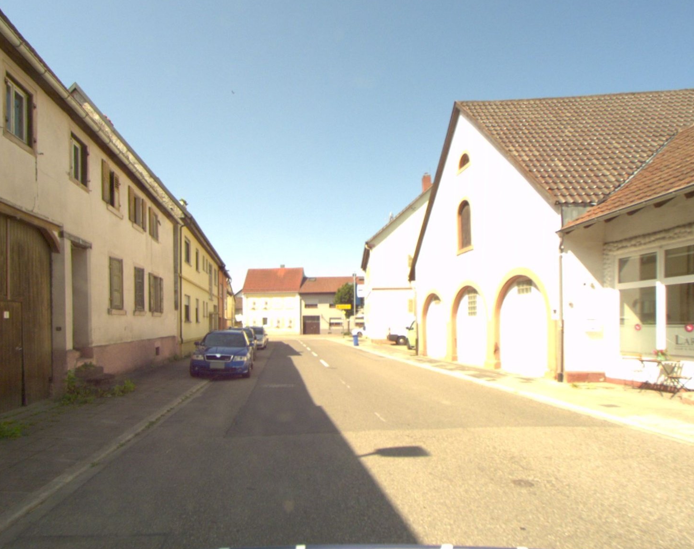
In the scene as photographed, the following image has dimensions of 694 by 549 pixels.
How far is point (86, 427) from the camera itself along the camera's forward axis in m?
6.46

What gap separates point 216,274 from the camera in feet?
113

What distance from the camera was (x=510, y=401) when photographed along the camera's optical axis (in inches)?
377

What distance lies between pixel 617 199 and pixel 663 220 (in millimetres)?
1627

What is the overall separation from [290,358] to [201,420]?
1442cm

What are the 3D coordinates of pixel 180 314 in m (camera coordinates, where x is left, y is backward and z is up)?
(7.86, -19.37, -1.89)

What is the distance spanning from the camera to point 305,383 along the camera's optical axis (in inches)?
475

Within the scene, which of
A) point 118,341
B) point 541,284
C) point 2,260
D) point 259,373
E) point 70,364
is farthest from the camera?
point 259,373

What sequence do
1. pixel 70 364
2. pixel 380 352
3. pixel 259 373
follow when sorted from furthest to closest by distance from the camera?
pixel 380 352 → pixel 259 373 → pixel 70 364

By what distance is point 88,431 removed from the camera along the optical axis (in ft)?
20.4

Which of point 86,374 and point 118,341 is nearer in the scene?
point 86,374

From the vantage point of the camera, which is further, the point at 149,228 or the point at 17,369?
the point at 149,228

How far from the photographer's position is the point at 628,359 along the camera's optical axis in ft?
35.9

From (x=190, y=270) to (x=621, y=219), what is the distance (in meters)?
18.7

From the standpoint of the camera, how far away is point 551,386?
11.6 m

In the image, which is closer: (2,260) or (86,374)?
(2,260)

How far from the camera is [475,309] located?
668 inches

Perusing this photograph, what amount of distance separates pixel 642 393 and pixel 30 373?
12.9m

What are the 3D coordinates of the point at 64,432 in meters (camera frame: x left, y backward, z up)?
(4.49, -6.15, -2.47)

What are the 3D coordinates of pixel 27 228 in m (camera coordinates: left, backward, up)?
(5.75, -7.35, 0.81)

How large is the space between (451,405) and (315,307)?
208ft

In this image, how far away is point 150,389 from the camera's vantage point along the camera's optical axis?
10408 millimetres

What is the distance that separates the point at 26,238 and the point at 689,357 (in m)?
13.2
